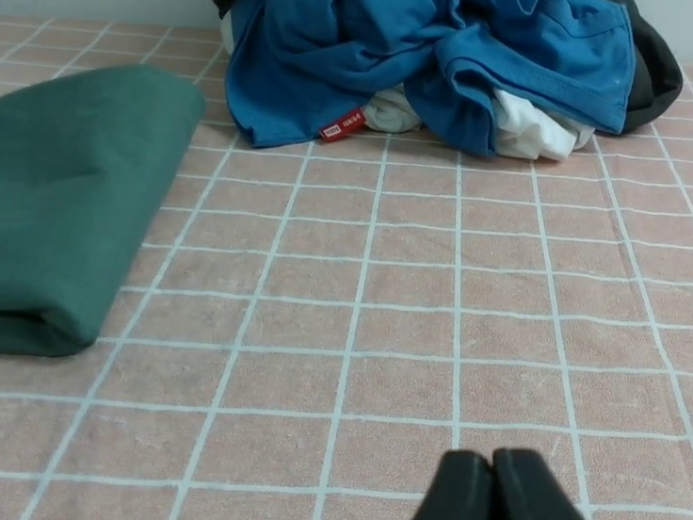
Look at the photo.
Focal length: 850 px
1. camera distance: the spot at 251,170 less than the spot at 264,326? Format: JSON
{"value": false}
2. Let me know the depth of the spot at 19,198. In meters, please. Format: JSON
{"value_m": 0.417}
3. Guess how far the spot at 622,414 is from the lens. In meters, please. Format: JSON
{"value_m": 0.356}
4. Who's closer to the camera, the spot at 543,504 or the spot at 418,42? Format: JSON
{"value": "spot at 543,504"}
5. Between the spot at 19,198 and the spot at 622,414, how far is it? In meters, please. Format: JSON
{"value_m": 0.289}
